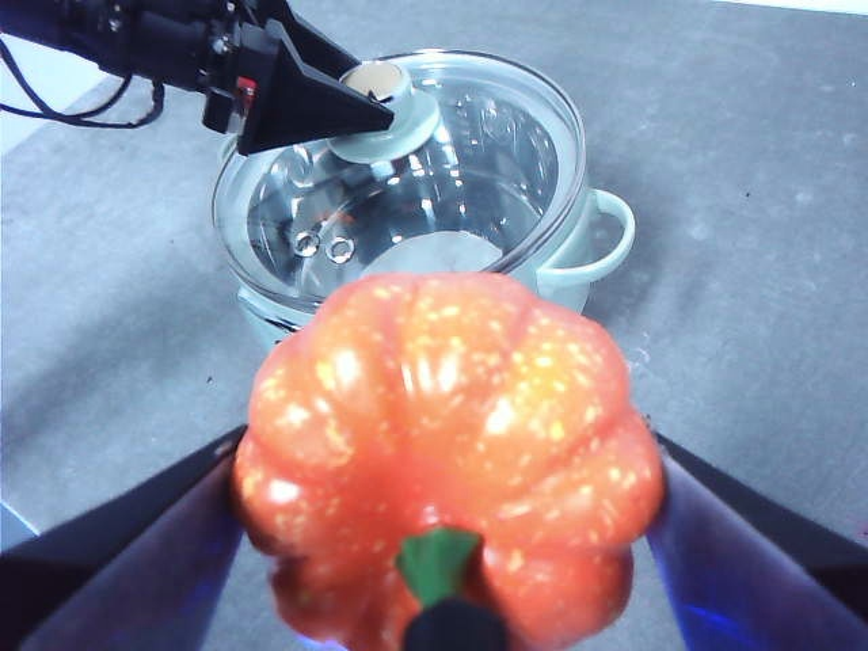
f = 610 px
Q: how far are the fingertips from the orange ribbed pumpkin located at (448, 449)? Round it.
2 inches
